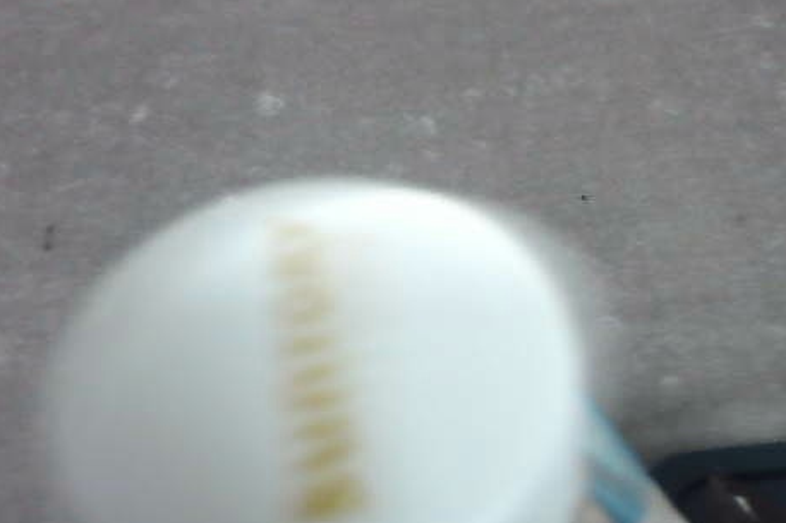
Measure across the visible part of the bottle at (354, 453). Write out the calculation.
Real span ≈ 21.1 cm
Opposite edges: (52, 453), (630, 453)
Span in the image = 630 - 52 = 578 px
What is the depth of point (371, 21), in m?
0.457
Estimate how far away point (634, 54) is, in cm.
43.0
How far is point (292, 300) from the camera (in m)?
0.076
